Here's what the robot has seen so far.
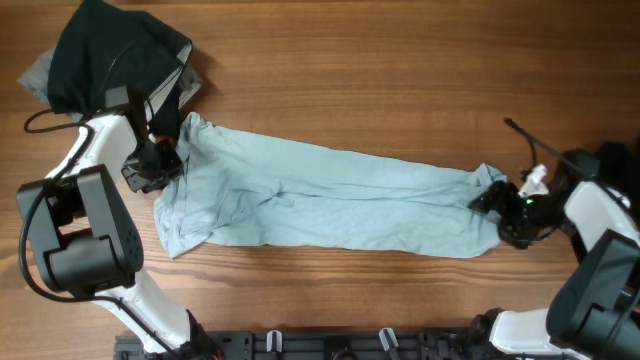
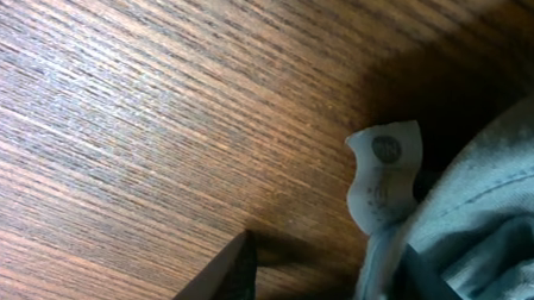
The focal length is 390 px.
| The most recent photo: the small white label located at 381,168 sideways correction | right 1.3 cm |
